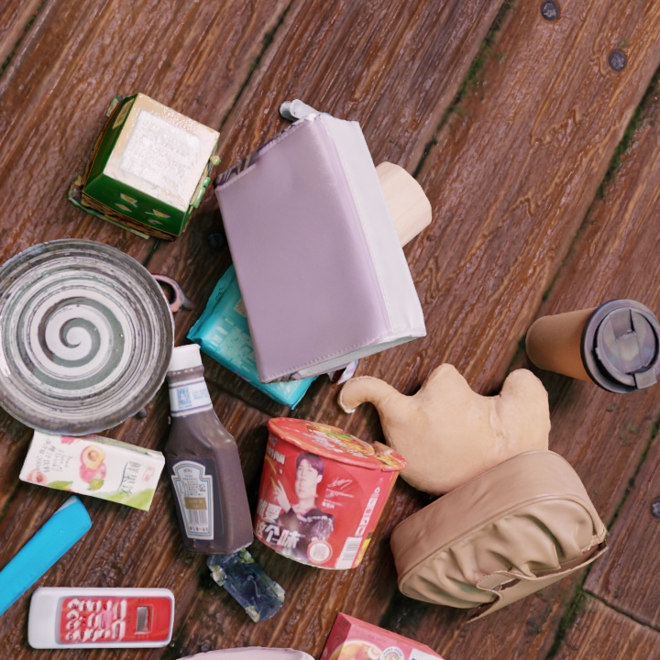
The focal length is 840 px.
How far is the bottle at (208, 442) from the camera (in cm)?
79.2
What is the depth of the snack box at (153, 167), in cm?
76.1
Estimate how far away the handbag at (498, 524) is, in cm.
82.1
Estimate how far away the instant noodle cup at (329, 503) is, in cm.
79.8
